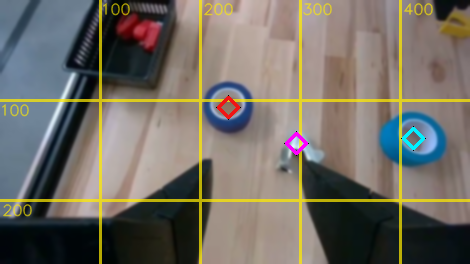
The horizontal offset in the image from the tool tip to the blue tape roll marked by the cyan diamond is 21.2 cm to the right.
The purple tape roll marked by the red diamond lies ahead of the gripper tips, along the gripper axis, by 21.8 cm.
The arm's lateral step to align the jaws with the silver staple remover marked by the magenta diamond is 6.0 cm to the right.
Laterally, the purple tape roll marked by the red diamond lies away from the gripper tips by 2.2 cm to the left.
